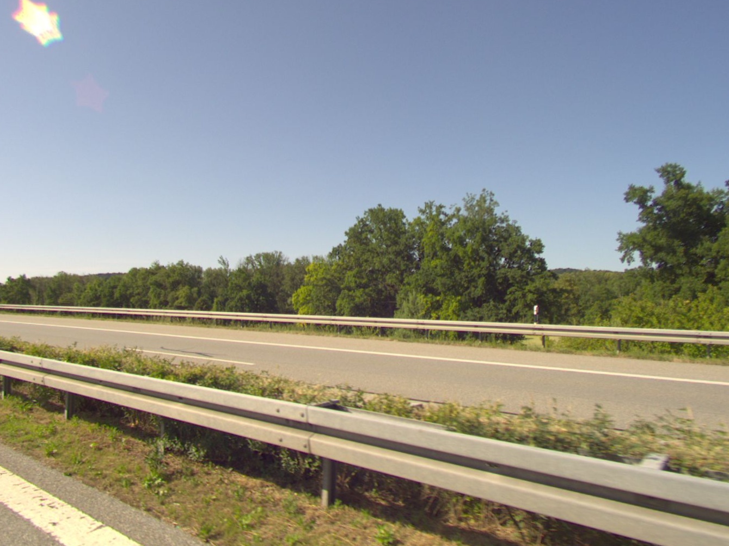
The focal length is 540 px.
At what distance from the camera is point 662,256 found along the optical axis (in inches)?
2241

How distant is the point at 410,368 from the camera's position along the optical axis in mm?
12497

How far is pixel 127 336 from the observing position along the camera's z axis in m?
21.9

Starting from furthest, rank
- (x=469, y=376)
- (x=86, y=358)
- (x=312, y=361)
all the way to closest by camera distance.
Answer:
(x=86, y=358)
(x=312, y=361)
(x=469, y=376)

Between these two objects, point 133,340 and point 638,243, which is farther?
point 638,243

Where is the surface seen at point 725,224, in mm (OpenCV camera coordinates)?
(37049, -4780, 59637)

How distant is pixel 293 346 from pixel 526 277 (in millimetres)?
62091

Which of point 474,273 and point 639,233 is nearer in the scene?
point 639,233

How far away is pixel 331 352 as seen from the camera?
16.0 m

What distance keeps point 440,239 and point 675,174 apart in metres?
32.0

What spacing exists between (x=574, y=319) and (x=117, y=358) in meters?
14.3

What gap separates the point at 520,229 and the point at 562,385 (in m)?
73.3

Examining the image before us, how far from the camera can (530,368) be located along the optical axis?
12522 mm

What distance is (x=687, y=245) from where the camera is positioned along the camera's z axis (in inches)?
2255

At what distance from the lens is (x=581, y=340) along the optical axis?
59.8 ft

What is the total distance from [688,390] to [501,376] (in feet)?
10.3

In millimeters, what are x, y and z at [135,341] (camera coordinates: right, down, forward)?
(-8490, 2487, 19431)

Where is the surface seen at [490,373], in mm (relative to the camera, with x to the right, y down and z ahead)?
(2633, 2067, 11666)

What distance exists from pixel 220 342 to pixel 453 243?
62.4m

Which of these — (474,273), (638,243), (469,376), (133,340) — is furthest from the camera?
(474,273)

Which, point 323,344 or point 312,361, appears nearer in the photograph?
point 312,361

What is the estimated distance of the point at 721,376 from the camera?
11534 mm

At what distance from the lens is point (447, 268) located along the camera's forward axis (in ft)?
257
